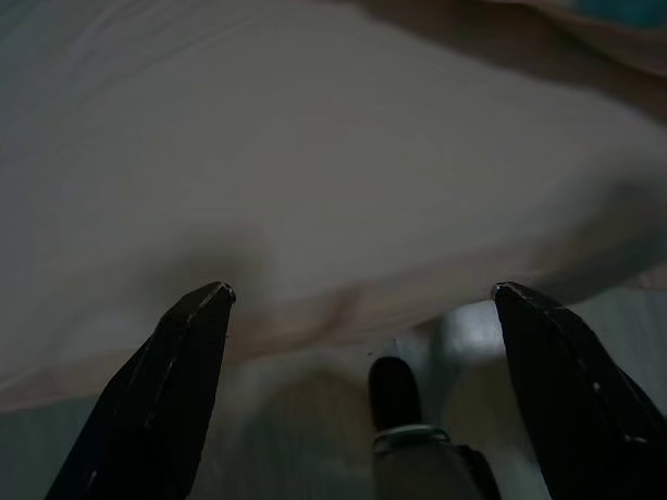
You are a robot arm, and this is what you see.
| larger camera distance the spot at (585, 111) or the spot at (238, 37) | The spot at (238, 37) |
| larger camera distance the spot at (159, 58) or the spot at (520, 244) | The spot at (159, 58) |
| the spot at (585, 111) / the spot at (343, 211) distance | 141 millimeters |
